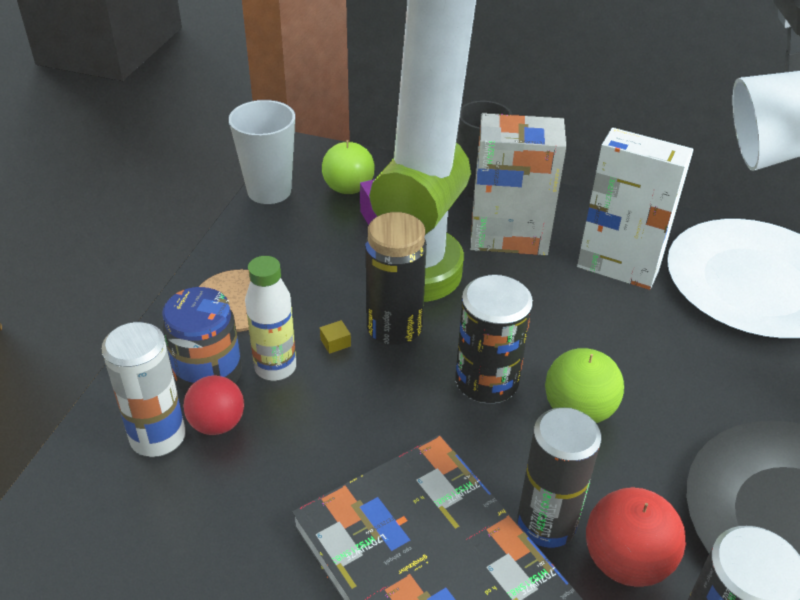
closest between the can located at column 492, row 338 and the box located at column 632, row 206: the can
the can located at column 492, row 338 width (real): 0.06 meters
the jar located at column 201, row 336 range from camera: 0.84 meters
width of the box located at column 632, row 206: 0.09 meters
